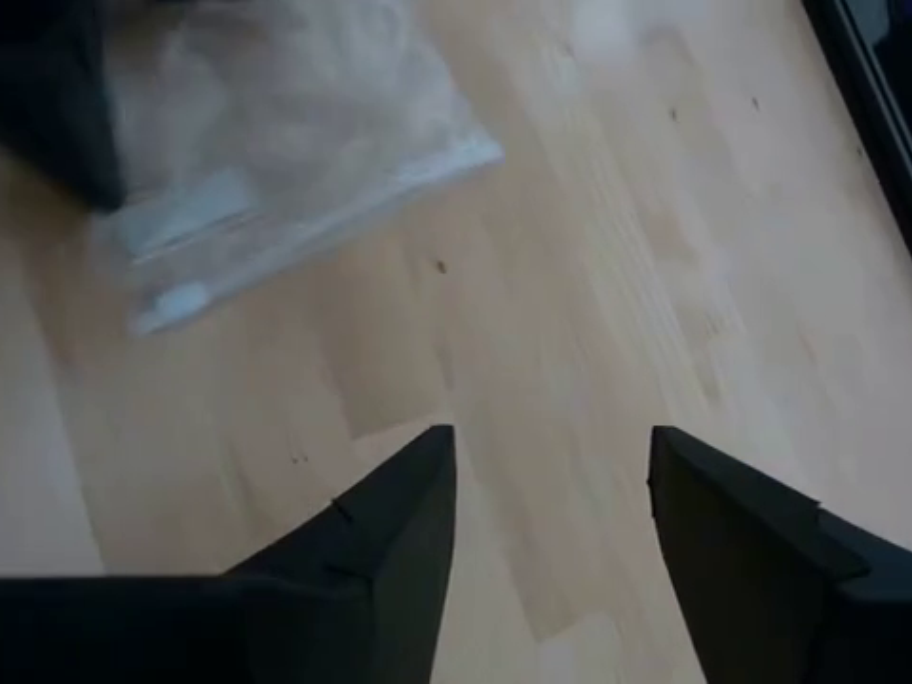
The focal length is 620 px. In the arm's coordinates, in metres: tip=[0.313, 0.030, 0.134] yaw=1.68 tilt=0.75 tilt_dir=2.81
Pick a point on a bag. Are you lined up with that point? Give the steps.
Bag: at (280, 132)
Where the gripper would land if lowered vertically: (386, 495)
Offset right in the picture ≈ -0.055 m
Offset up in the picture ≈ 0.143 m
Picture right, in the arm's axes = (cos(yaw), sin(yaw)) = (cos(1.68), sin(1.68)) = (-0.109, 0.994)
Picture up, in the arm's axes = (-sin(yaw), cos(yaw)) = (-0.994, -0.109)
Move = offset right × picture right + offset up × picture up = -0.055 × (-0.109, 0.994) + 0.143 × (-0.994, -0.109) = (-0.136, -0.070) m
Target = tip + move = (0.313, 0.030) + (-0.136, -0.070) = (0.177, -0.040) m
Length of the move = √((-0.136)² + (-0.070)²) = 0.153 m
Lined up (within 0.02 m)? 0.153 ≥ 0.02, so no
